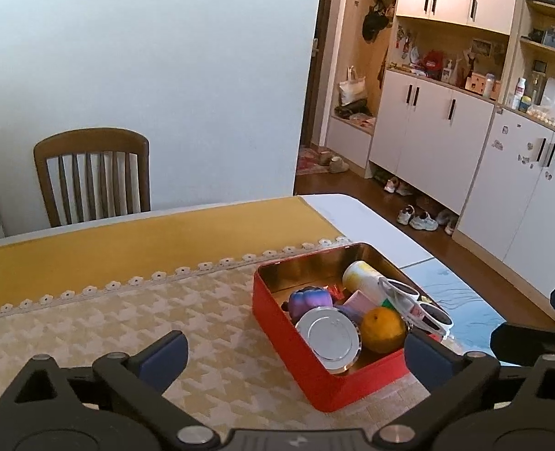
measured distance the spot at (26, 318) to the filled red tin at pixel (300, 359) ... 1.2ft
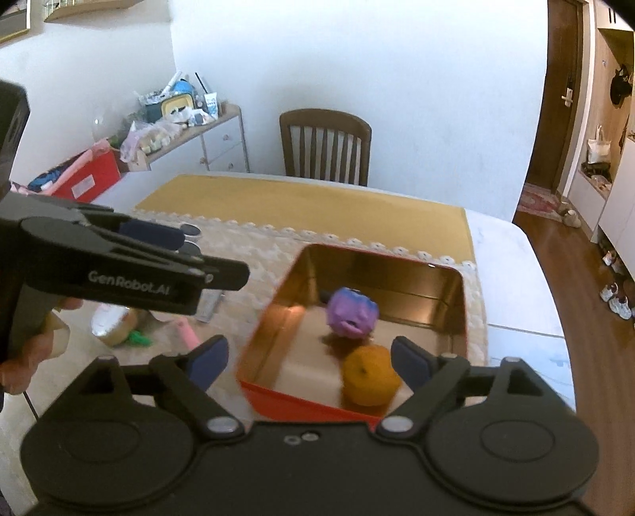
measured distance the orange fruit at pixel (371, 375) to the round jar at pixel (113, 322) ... 0.9ft
